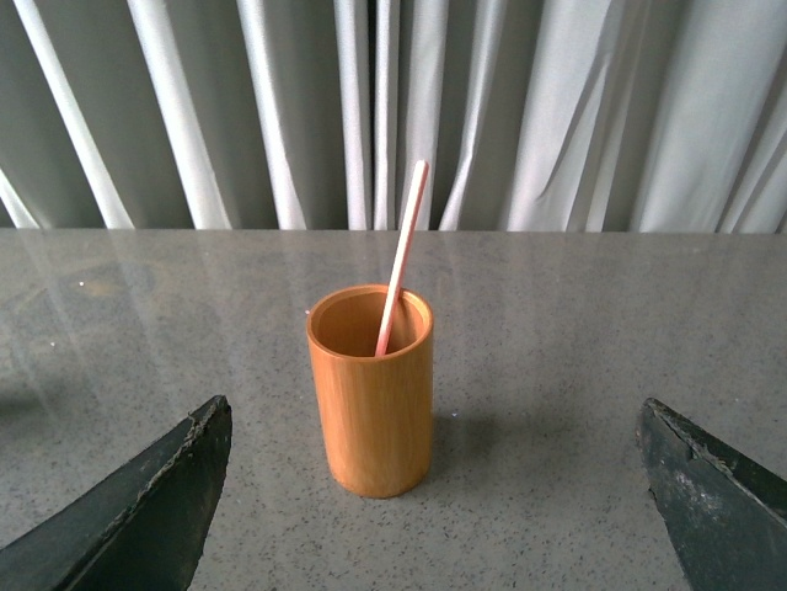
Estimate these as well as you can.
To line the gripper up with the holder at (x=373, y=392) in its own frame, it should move 2.0 cm left and 12.1 cm down.
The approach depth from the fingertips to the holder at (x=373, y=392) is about 14.7 cm.
